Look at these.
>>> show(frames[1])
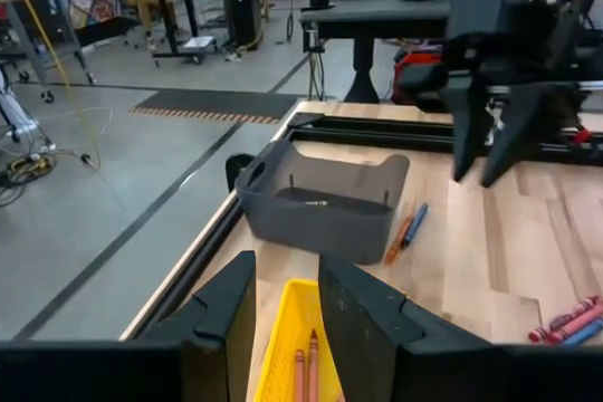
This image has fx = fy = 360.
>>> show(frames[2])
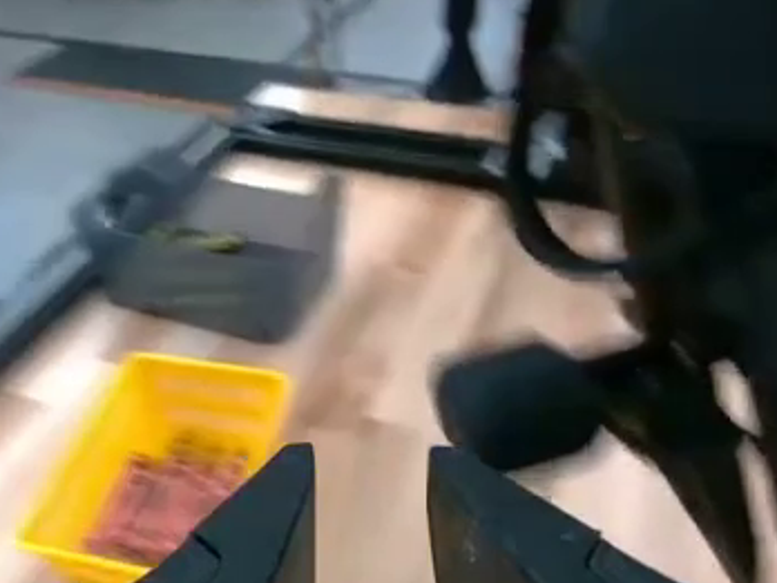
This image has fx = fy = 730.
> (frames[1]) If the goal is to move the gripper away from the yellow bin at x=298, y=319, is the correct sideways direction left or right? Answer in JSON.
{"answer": "left"}
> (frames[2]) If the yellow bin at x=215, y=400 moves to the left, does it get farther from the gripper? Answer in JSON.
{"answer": true}
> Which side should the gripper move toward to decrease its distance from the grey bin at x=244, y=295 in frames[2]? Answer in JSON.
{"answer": "left"}
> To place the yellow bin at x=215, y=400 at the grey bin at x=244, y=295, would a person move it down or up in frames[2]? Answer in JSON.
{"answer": "up"}
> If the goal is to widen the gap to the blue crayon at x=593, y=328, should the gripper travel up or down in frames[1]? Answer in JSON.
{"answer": "up"}
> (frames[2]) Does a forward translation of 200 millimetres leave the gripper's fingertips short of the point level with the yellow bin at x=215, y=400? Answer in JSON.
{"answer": true}
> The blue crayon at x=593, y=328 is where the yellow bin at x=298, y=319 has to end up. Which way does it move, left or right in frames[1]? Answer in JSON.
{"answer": "right"}
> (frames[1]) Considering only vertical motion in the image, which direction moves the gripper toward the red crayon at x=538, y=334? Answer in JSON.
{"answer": "down"}
